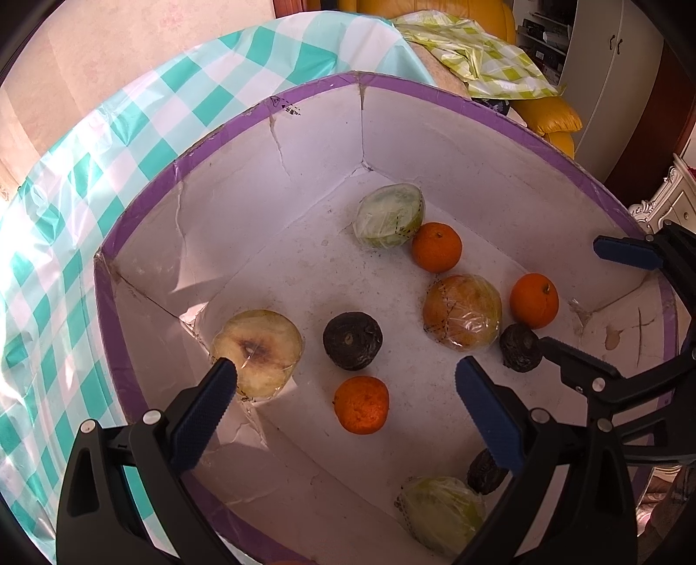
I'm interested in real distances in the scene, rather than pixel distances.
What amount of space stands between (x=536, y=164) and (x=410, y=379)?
0.180m

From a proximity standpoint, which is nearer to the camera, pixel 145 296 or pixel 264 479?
pixel 264 479

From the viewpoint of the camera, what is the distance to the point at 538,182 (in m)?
0.149

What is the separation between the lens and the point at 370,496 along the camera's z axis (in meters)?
0.141

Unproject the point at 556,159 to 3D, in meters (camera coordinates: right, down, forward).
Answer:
(0.143, -0.087, 0.125)

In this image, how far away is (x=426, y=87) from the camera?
0.502 feet

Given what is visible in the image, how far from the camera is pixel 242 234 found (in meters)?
0.204

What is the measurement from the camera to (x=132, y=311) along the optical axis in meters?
0.112

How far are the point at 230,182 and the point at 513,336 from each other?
0.756ft

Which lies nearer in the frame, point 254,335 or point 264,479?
point 264,479

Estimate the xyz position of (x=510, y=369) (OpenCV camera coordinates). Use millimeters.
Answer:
(127, 65, 173)

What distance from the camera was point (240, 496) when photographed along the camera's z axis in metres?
0.079

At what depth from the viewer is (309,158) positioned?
0.699 feet

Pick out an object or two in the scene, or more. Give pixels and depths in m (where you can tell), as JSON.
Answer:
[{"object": "orange", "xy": [362, 405], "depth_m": 0.144}, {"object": "teal checked tablecloth", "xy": [87, 183]}, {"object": "dark wrinkled fruit", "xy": [353, 335], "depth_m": 0.171}]

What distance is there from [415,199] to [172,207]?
0.172m

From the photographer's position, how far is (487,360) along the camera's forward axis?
17.8cm

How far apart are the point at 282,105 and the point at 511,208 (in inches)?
7.72
